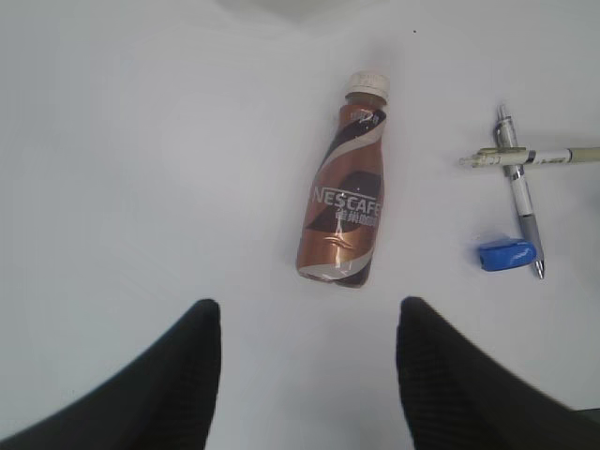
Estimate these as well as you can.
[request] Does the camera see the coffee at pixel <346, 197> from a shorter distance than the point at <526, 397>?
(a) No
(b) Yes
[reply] a
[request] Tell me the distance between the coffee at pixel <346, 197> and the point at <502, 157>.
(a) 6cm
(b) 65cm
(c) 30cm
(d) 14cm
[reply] d
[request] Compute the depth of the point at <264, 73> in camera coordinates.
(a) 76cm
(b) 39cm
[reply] b
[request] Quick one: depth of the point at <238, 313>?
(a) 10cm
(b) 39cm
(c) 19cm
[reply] b
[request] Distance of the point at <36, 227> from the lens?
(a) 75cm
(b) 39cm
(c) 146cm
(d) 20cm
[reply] b
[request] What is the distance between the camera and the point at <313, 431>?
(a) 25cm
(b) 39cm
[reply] b
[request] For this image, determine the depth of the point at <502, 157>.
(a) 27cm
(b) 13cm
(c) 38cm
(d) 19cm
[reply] c
